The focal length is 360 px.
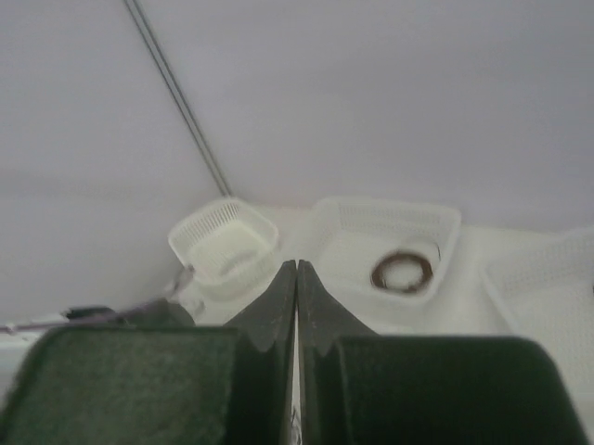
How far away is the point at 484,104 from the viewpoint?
66.1 centimetres

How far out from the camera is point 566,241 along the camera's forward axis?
622 mm

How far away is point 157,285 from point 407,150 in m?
0.785

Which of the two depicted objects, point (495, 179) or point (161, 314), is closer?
point (161, 314)

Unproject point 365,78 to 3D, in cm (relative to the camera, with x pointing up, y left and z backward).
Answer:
(30.3, -14.2, -74.2)

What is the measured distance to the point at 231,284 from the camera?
84.2 centimetres

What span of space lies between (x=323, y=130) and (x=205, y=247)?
1.722 ft

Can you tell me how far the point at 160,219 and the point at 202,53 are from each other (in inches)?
18.40

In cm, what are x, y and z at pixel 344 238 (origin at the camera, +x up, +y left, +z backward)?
(-3.8, -12.6, -94.5)

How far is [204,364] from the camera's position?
31 mm

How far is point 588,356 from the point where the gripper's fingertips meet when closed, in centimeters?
66.7

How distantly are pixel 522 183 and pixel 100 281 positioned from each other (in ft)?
3.302

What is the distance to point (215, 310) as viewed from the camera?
2.975 feet

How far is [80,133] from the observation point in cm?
83.6

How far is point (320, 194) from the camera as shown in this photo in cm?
102.2

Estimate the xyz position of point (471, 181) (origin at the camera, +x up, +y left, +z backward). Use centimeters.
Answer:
(9.3, -37.9, -77.1)

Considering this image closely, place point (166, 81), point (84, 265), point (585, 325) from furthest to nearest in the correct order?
point (166, 81) > point (84, 265) > point (585, 325)

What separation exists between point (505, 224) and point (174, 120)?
0.911m

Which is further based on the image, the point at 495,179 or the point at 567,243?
the point at 495,179

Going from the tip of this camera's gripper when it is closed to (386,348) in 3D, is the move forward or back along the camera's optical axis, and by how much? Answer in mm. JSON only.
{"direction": "back", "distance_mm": 117}

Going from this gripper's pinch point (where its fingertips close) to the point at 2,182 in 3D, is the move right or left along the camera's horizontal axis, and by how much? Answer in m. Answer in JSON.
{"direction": "left", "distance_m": 0.597}

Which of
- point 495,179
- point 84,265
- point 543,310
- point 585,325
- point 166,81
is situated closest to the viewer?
point 585,325

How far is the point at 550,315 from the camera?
0.643m

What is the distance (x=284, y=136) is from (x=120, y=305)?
24.93 inches

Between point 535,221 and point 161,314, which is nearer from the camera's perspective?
point 161,314

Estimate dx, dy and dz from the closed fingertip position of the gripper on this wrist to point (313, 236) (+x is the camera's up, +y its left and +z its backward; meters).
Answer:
(-0.013, -0.041, -0.733)

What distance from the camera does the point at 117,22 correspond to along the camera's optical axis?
34.56 inches
